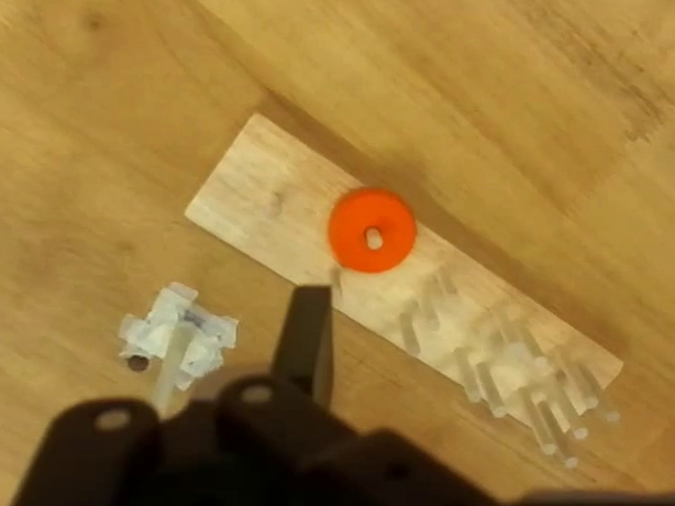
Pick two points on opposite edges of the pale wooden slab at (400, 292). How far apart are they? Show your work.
Actual size ~ 5.3 cm
Edges: (375, 332), (439, 235)
Size in pixels = sqrt((439 - 375)**2 + (332 - 235)**2) = 116 px
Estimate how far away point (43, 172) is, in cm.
32.3
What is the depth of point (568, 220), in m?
0.367
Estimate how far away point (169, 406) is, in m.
0.363
